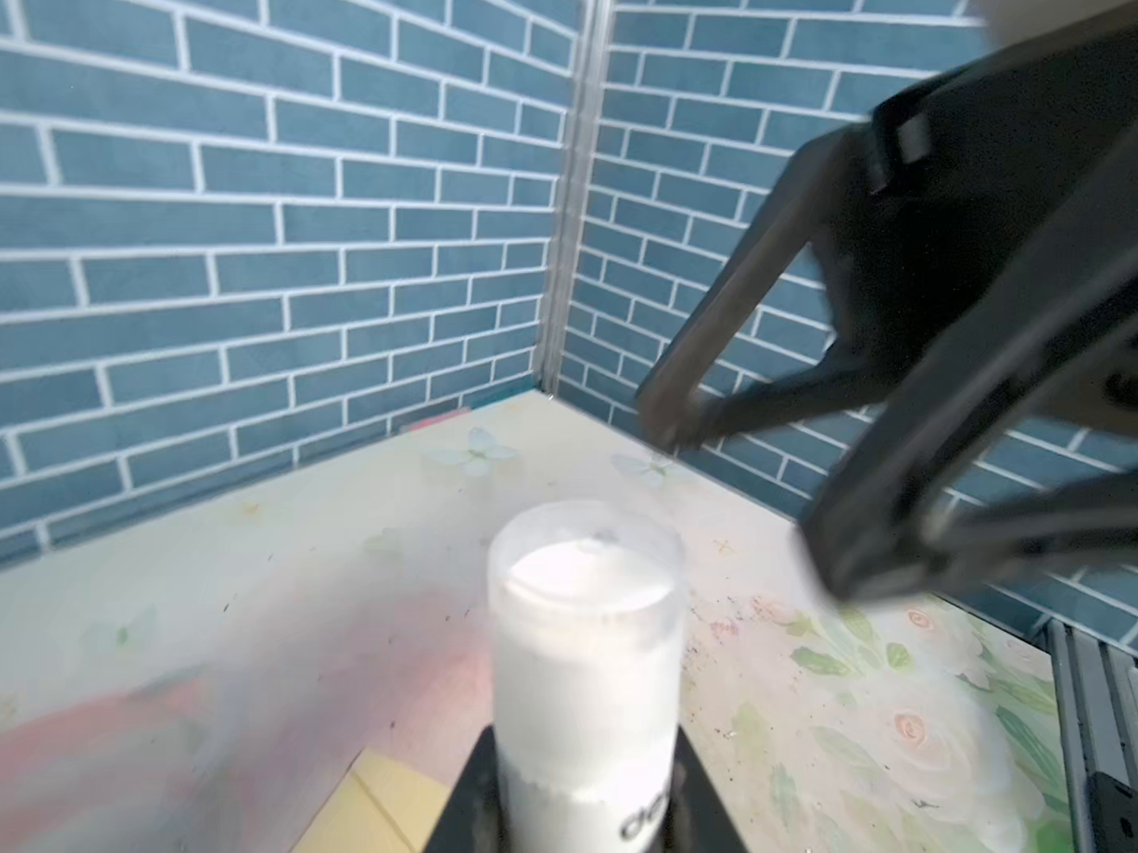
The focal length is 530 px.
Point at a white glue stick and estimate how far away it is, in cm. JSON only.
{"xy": [606, 751], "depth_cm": 6.3}
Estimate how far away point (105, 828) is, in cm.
29.0
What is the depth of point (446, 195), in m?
0.642
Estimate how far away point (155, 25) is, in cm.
39.1
